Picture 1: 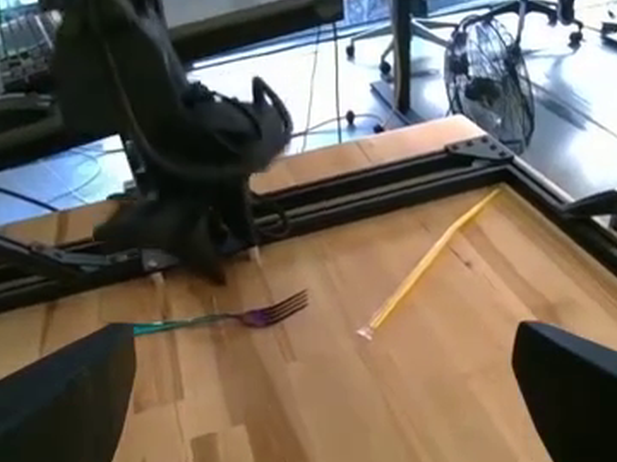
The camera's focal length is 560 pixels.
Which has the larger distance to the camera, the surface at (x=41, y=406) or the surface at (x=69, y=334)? The surface at (x=69, y=334)
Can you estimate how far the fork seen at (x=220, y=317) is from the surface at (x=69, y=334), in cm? 15.2 centimeters
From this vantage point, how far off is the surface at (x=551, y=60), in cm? 321.9 centimeters
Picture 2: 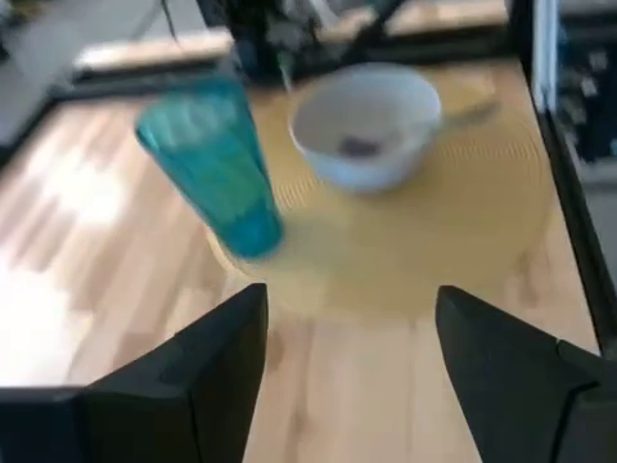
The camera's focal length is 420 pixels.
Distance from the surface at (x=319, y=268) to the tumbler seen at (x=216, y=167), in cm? 14.6 centimeters
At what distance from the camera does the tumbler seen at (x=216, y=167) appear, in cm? 31.8 centimeters
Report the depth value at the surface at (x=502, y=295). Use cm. 35.1 centimeters
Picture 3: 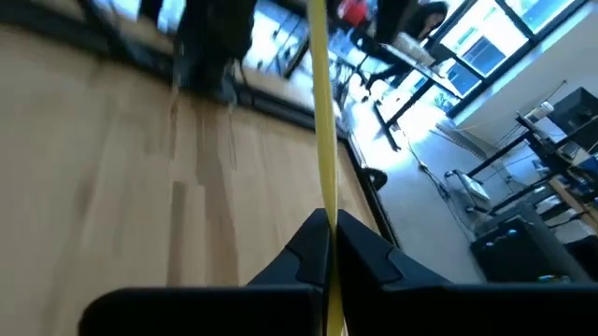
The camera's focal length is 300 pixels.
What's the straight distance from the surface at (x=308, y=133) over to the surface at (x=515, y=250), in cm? 266.5 centimeters
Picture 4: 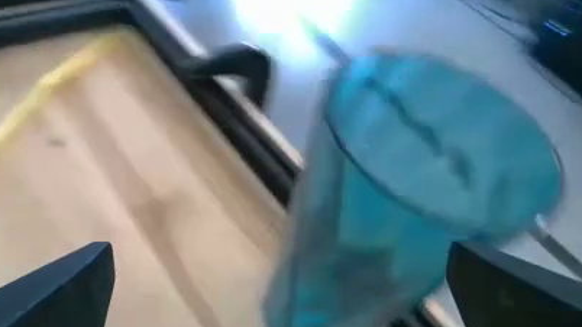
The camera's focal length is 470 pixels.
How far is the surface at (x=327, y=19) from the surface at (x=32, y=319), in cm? 240.2 centimeters
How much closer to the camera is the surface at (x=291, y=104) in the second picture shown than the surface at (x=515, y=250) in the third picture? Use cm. 196.2 centimeters
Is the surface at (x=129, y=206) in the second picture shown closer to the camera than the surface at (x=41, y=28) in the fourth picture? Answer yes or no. No
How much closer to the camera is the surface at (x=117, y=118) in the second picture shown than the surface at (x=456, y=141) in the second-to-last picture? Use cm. 425.8 centimeters
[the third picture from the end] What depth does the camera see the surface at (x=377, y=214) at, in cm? 43.4 centimeters
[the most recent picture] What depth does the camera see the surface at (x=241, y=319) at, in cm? 26.9 centimeters
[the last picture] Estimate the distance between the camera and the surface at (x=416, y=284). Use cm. 18.5 centimeters
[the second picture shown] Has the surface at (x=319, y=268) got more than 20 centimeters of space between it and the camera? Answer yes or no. Yes
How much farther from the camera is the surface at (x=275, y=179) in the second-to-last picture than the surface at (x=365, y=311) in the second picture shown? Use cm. 17.5 centimeters
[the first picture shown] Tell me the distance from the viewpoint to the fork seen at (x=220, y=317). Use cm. 53.0 centimeters
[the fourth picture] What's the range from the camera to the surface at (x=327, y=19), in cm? 234.8 centimeters
